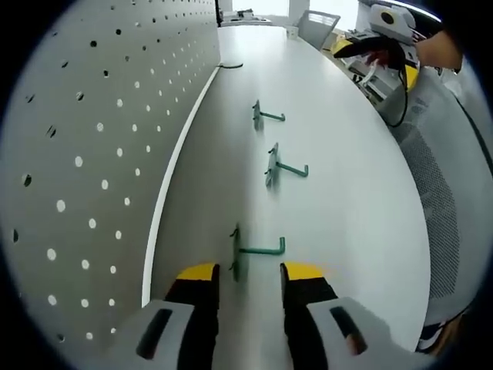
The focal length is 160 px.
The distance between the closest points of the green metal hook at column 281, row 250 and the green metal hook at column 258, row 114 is 13 cm.
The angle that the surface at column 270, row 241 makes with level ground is 0 degrees.
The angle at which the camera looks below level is 61 degrees.
